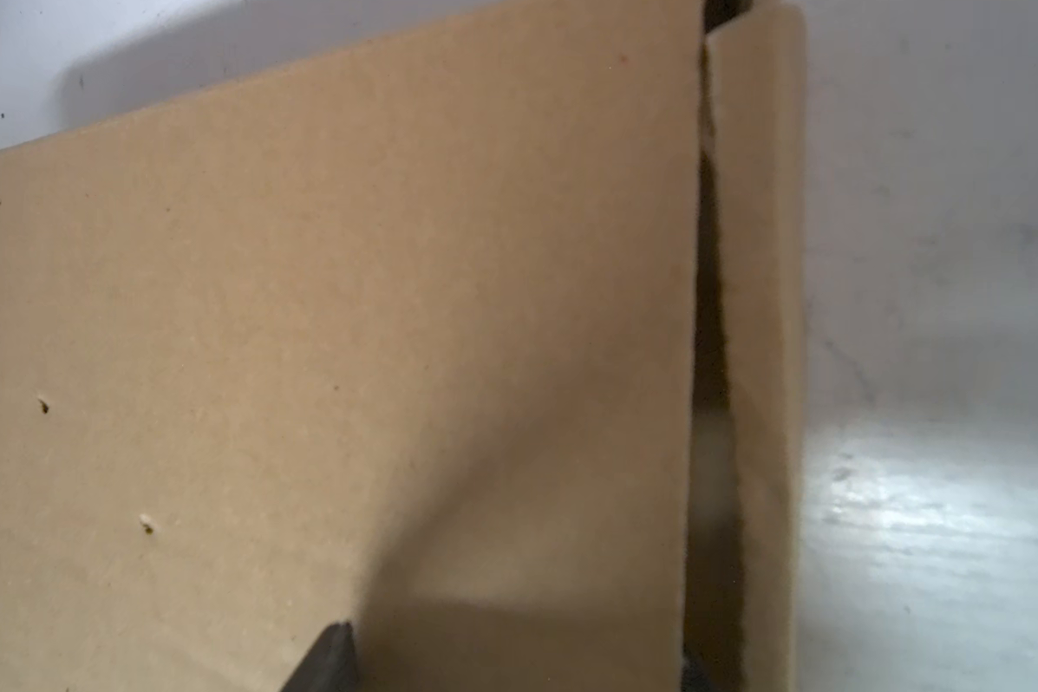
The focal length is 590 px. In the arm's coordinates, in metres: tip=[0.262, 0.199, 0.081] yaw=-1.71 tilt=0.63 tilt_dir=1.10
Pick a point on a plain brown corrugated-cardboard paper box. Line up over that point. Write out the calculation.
Plain brown corrugated-cardboard paper box: pixel (313, 310)
Going straight down, the gripper lands at: (492, 652)
Gap right in the image ≈ -0.039 m
Gap up in the image ≈ 0.047 m
Image right, in the arm's axes = (cos(yaw), sin(yaw)) = (cos(-1.71), sin(-1.71)) = (-0.139, -0.990)
Image up, in the arm's axes = (-sin(yaw), cos(yaw)) = (0.990, -0.139)
Move = gap right × image right + gap up × image up = -0.039 × (-0.139, -0.990) + 0.047 × (0.990, -0.139) = (0.052, 0.032) m
Goal = tip + move = (0.262, 0.199) + (0.052, 0.032) = (0.314, 0.231) m
Length of the move = √(0.052² + 0.032²) = 0.061 m
Already lined up (within 0.02 m)? 0.061 ≥ 0.02, so no
